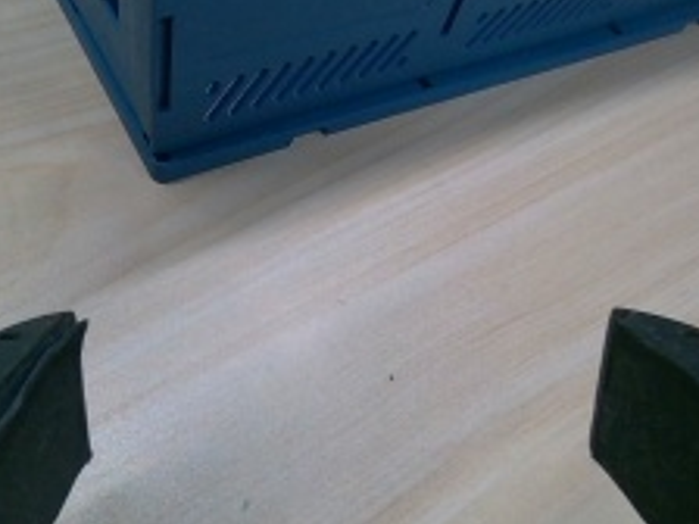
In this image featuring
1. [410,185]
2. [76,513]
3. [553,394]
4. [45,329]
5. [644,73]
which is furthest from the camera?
[644,73]

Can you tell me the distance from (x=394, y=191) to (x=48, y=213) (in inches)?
3.54

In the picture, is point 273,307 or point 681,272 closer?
point 273,307

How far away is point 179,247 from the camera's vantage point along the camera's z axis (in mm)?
161

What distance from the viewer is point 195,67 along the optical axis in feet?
0.49

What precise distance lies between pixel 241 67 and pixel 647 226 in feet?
0.41

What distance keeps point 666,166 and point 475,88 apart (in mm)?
64

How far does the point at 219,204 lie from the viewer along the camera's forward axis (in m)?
0.17

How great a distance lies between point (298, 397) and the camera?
0.15m

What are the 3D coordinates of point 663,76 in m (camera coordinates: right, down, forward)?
(0.106, -0.063, 0.248)

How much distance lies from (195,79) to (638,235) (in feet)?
0.43

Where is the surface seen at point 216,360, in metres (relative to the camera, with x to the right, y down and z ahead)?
(-0.030, 0.022, 0.148)

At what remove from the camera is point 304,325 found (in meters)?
0.16

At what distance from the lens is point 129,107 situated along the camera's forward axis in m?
0.17

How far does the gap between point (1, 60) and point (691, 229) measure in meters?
0.20

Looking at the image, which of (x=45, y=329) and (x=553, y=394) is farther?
(x=553, y=394)

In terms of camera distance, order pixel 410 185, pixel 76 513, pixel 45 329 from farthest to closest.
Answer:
pixel 410 185, pixel 76 513, pixel 45 329

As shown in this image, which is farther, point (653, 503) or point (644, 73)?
point (644, 73)

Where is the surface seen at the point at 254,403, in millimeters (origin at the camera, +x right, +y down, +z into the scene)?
(-21, 31, 145)

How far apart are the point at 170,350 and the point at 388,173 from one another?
0.08 meters

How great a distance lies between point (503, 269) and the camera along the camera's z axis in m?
0.18

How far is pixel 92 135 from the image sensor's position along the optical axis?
17.2 centimetres

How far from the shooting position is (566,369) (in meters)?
0.17
